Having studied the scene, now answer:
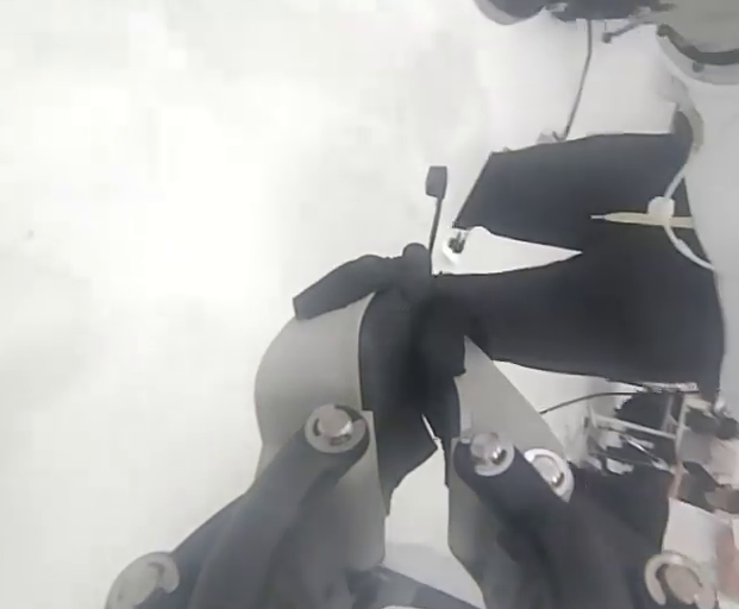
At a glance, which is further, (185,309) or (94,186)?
(185,309)

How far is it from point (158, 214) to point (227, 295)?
5.4cm

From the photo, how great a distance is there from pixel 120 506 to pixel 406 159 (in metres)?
0.281

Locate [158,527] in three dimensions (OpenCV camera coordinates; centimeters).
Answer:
(-9.9, 10.8, 26.6)

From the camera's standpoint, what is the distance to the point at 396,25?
1.195 ft

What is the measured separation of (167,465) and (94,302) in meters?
0.088

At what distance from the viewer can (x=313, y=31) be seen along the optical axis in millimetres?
306

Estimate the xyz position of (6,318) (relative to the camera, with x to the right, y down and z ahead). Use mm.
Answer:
(-129, 5, 207)

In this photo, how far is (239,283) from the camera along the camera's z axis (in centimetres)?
28.7

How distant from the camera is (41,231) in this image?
21.2cm

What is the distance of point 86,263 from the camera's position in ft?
0.741

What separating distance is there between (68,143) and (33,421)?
0.352 feet

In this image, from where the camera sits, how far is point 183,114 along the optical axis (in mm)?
250

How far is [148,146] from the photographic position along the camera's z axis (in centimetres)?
24.0

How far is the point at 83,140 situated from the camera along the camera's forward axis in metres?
0.219
